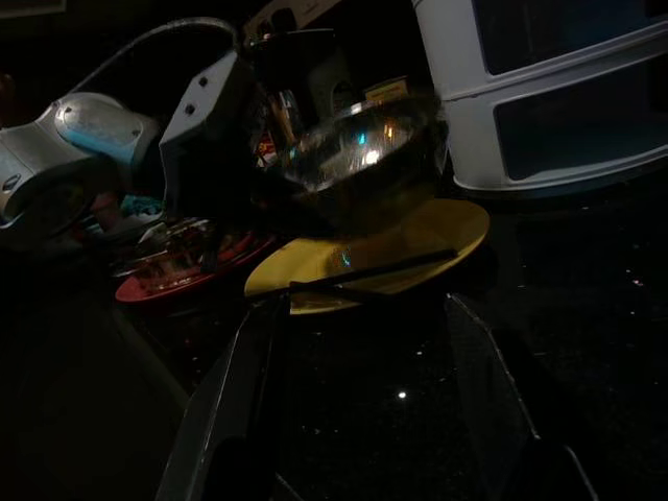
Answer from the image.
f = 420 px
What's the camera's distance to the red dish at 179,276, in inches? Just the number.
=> 18.4
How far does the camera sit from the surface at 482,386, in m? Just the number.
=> 0.085
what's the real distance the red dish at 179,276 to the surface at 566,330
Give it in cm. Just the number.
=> 38.6
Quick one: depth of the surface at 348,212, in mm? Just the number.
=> 264
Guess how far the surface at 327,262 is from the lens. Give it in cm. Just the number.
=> 39.0
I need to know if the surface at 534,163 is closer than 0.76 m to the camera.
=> Yes
